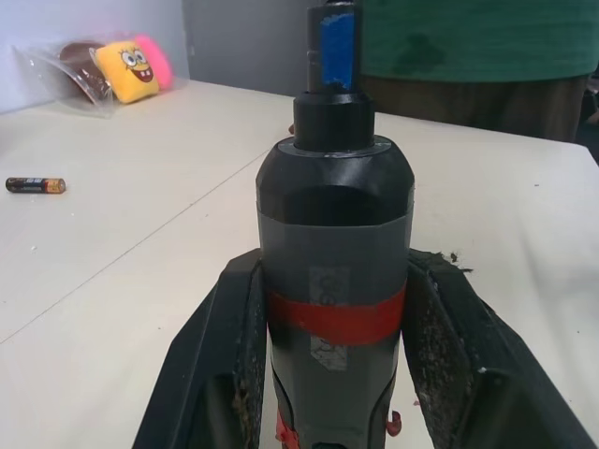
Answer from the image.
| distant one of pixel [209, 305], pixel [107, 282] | Pixel [107, 282]. |
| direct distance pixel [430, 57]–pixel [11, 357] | 673 millimeters. |
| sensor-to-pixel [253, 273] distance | 78 millimeters. |
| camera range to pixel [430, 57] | 624 millimeters. |
